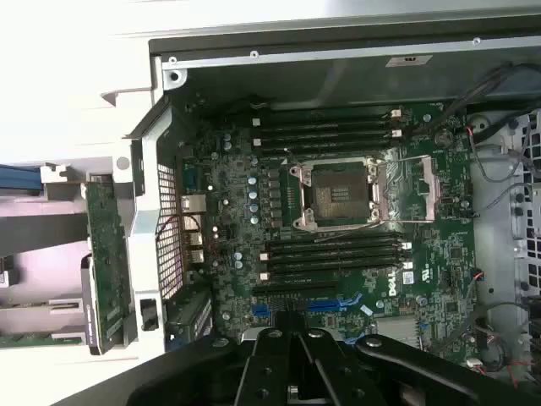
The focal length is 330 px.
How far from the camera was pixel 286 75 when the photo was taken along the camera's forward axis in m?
0.26

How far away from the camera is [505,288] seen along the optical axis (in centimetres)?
36.5

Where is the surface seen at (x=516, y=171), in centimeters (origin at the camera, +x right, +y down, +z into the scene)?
(27.1, -3.9, 36.1)

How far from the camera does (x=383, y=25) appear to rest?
0.21 meters

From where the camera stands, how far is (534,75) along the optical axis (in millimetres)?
294

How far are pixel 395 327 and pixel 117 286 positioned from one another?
289 millimetres

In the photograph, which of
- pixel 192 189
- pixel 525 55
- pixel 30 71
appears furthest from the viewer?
pixel 30 71

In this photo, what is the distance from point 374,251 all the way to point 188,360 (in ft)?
0.97

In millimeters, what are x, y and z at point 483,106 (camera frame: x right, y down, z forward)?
(241, -114, 371)

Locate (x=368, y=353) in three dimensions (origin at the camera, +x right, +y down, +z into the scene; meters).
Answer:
(0.029, 0.043, 0.096)

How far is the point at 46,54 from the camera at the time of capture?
1.203ft

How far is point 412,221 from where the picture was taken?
0.36 metres

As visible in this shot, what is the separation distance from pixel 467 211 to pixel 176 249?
30.5 centimetres

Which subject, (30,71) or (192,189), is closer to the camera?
(192,189)

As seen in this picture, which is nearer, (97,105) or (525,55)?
(525,55)

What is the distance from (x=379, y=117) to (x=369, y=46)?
146mm

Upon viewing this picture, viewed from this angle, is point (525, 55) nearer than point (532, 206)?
Yes

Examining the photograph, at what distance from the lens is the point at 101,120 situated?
1.209ft

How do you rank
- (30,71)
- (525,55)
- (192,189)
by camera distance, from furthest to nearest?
1. (30,71)
2. (192,189)
3. (525,55)

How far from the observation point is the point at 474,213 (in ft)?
1.16

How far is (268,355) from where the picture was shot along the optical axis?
91 millimetres

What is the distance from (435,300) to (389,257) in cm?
7.1

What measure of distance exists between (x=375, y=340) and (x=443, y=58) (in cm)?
22.5
